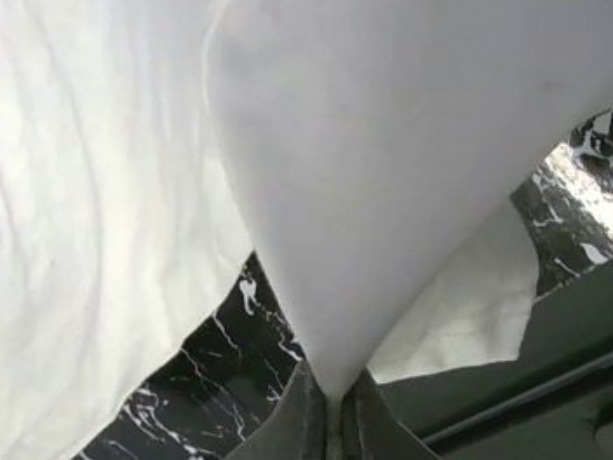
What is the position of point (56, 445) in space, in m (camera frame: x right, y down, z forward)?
(-0.172, 0.148, 0.466)

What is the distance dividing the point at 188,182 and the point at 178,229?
0.030 m

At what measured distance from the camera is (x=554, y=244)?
238 mm

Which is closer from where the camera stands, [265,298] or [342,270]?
[342,270]

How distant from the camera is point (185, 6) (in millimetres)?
264

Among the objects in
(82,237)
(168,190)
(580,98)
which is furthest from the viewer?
(82,237)

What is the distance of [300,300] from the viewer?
0.480 ft

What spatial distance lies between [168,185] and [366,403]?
0.224m

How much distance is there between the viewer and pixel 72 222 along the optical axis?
1.233 feet

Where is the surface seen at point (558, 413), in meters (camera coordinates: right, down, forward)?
(0.104, 0.076, 0.272)

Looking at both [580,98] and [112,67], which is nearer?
[580,98]

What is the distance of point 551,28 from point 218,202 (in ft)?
0.542

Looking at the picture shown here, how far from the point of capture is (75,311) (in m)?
0.410

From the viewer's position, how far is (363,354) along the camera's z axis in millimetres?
146

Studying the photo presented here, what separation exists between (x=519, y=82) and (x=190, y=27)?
0.440ft

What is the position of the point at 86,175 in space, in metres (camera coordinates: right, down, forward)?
(-0.109, -0.027, 0.349)

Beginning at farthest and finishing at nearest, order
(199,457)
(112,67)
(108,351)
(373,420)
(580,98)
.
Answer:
(199,457), (108,351), (112,67), (580,98), (373,420)

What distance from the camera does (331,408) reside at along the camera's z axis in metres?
0.114

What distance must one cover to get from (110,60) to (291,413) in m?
0.229

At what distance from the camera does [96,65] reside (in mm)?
306

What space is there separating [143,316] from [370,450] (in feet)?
0.985

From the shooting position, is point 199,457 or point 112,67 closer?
point 112,67

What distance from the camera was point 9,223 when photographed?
40.9 cm
